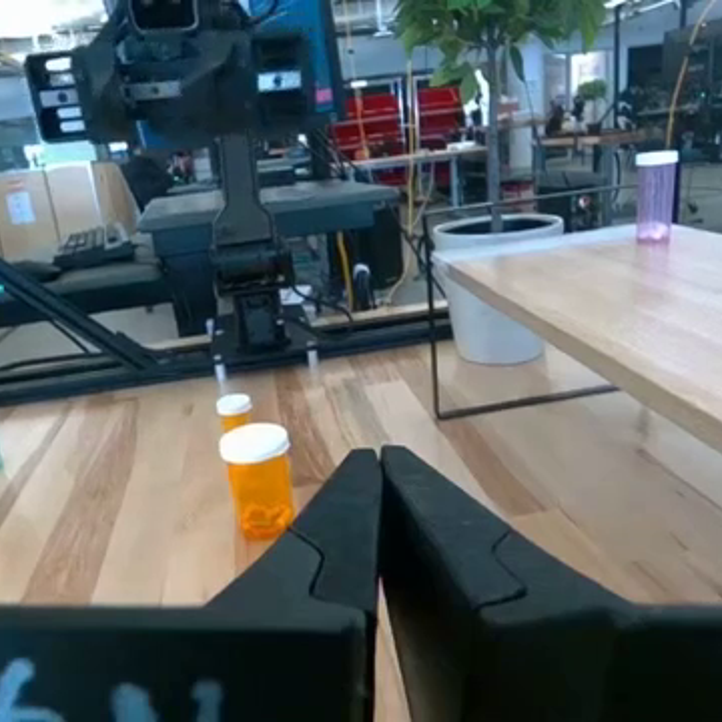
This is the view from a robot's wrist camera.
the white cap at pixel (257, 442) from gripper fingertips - 32.0 centimetres.
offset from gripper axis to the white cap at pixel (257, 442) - Left 4.9 centimetres, down 14.2 centimetres.
